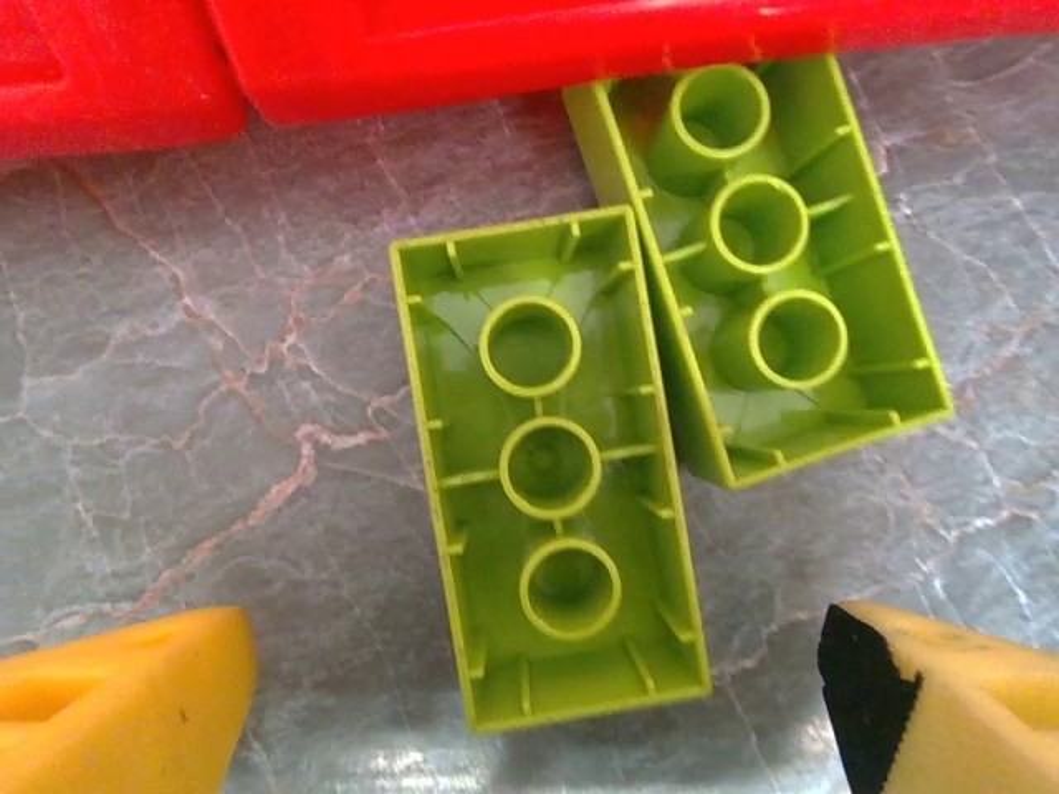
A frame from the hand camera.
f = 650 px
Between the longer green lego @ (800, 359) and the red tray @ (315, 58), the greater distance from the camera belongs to the longer green lego.
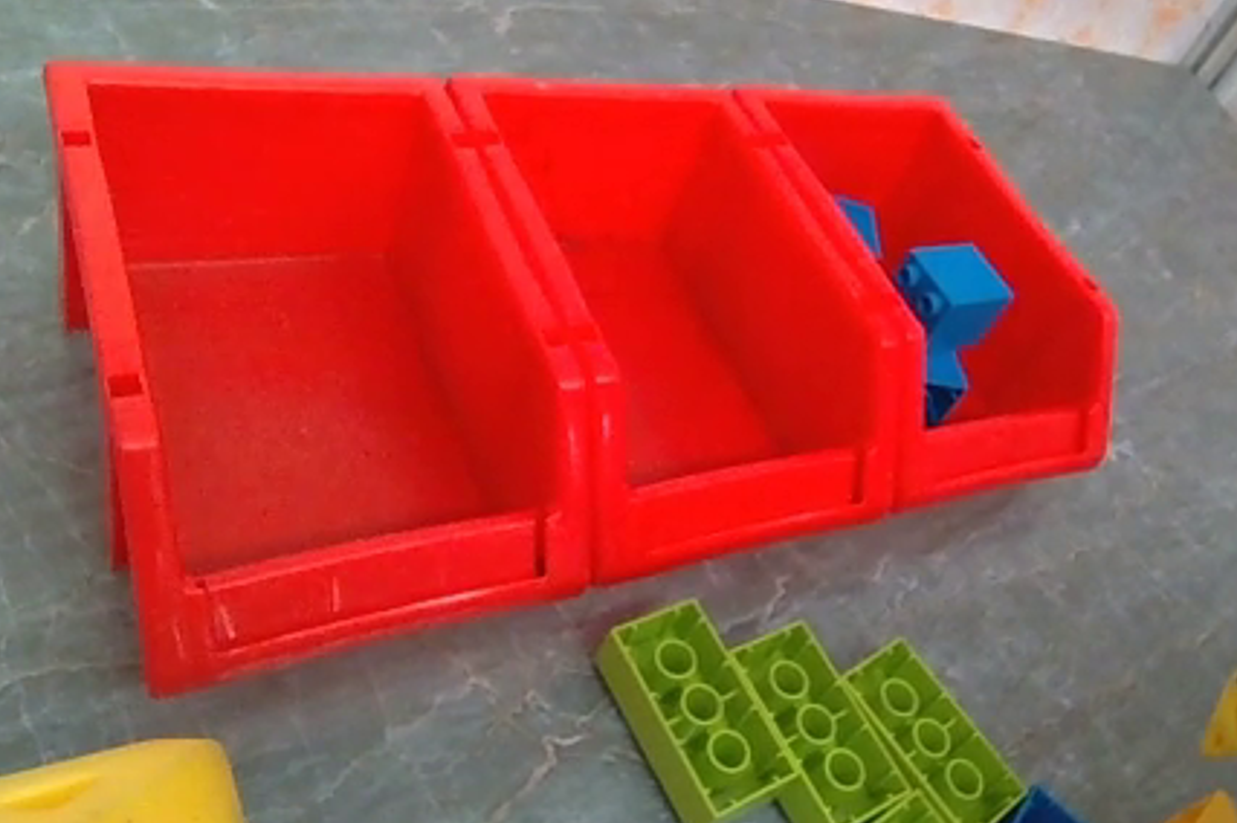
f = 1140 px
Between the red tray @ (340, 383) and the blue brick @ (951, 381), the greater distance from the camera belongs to the blue brick.
